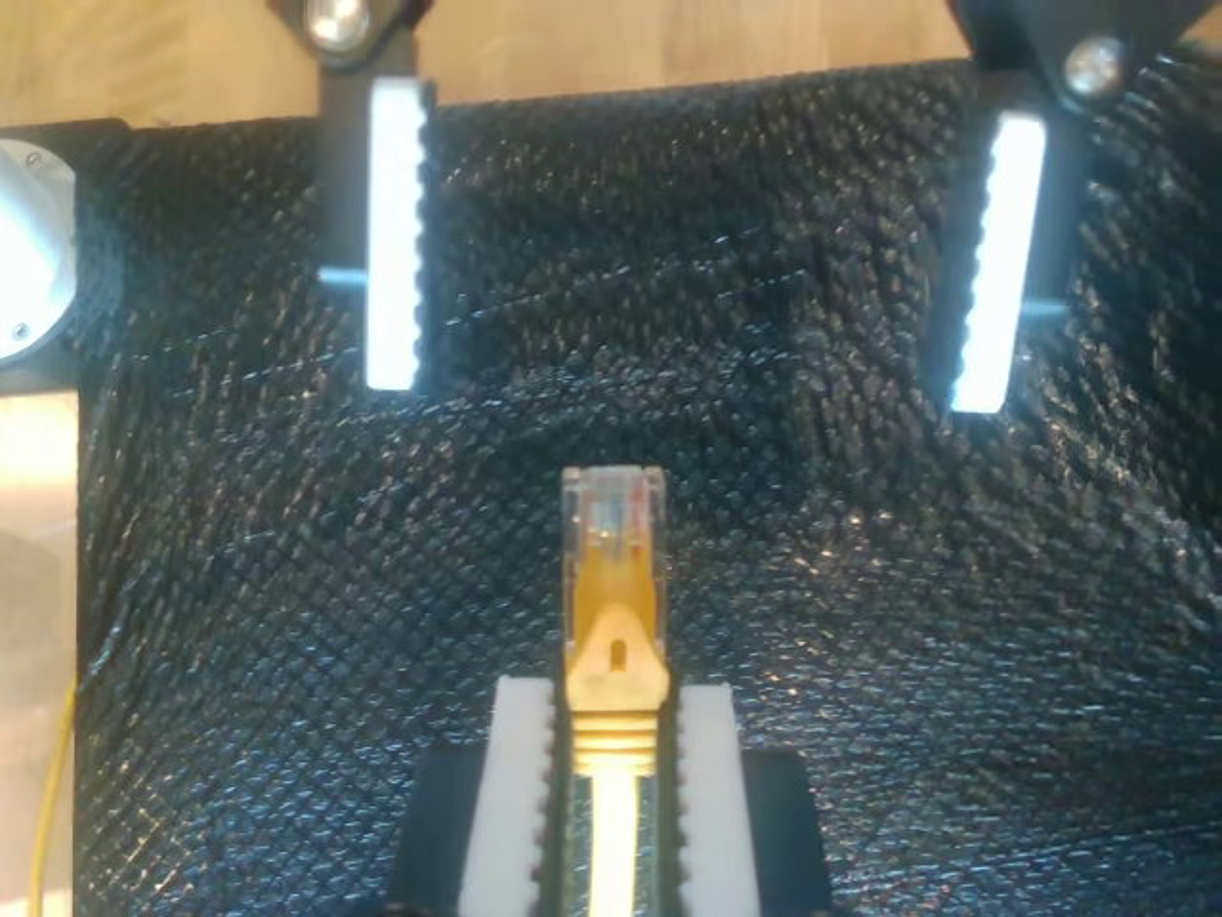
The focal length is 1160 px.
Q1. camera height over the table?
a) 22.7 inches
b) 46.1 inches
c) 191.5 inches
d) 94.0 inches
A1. a

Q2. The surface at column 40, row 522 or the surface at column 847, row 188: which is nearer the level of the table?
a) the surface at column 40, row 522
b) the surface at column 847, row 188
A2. a

